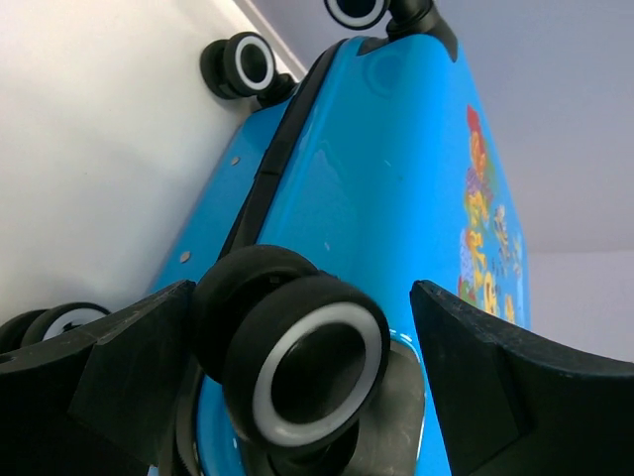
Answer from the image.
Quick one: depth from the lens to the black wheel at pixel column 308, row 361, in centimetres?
I'd say 11.5cm.

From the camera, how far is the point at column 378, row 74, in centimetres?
Its depth is about 28.3cm.

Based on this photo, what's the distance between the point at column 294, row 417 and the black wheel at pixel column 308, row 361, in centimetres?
Roughly 1.8cm.

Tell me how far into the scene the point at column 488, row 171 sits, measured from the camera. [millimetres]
365mm from the camera.

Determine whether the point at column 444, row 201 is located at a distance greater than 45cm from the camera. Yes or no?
No

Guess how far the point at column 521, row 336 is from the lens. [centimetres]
Estimated at 8.8cm.

